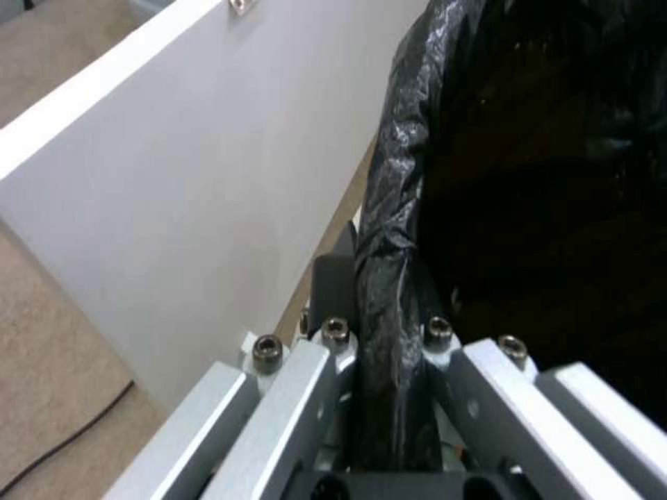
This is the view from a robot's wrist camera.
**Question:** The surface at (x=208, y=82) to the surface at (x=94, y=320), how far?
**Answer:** 15.4 cm.

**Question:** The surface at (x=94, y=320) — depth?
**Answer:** 23.3 cm.

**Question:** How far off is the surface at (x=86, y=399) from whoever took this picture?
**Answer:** 52.5 cm.

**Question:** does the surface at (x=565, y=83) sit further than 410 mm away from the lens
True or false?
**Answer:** False.

